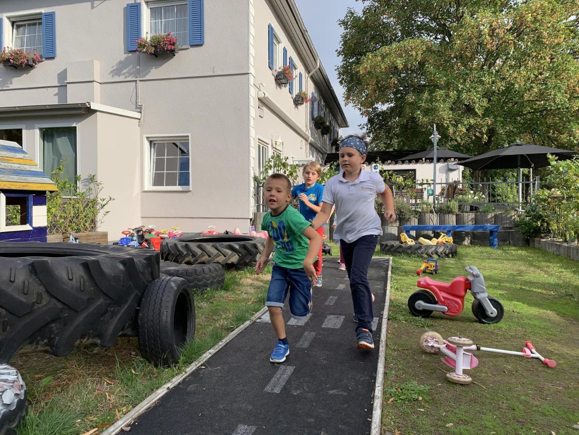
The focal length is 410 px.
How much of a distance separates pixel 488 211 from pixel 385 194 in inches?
341

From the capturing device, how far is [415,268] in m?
7.02

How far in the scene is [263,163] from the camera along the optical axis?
1198cm

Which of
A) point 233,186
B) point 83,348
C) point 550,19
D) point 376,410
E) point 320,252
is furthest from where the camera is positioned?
point 550,19

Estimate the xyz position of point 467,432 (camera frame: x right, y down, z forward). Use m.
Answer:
(0.89, 1.07, 2.05)

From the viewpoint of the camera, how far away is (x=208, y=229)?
1000 centimetres

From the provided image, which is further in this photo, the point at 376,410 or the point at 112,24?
the point at 112,24

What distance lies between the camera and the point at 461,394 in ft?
8.12

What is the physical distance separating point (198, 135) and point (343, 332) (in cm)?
775

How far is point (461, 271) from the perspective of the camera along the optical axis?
6543 millimetres

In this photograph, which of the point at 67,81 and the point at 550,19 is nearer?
the point at 67,81

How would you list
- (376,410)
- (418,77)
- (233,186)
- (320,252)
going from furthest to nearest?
(418,77), (233,186), (320,252), (376,410)

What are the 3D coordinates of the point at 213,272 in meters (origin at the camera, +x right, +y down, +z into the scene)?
(-0.92, 0.66, 4.98)

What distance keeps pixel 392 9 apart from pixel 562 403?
71.9 ft

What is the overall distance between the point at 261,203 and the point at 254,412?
8460 mm

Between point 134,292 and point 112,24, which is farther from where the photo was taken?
point 112,24

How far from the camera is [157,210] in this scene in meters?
10.4

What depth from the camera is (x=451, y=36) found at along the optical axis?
1962 cm

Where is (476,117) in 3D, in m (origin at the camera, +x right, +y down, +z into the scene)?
(8.20, -4.39, 18.09)

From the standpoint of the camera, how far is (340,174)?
143 inches

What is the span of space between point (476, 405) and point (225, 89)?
9.15 metres

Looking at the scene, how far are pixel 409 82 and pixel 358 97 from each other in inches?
106

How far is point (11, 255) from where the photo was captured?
3.29m
